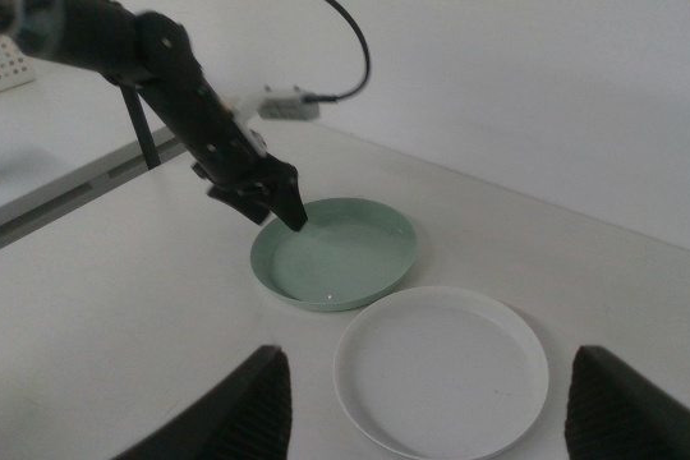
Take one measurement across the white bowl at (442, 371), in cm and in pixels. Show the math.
Actual size ≈ 18.7 cm
Opposite edges: (334, 373), (548, 373)
Size in pixels = 548 - 334 = 214 px
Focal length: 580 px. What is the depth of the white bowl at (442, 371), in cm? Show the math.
Depth = focal length * actual size / size in pixels = 580 * 18.7 / 214 = 50.7 cm
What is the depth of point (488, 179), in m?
0.763
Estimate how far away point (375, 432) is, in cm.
46.7
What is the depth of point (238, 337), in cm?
56.7
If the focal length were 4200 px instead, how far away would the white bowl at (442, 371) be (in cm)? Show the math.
Depth = focal length * actual size / size in pixels = 4200 * 18.7 / 214 = 367.0 cm
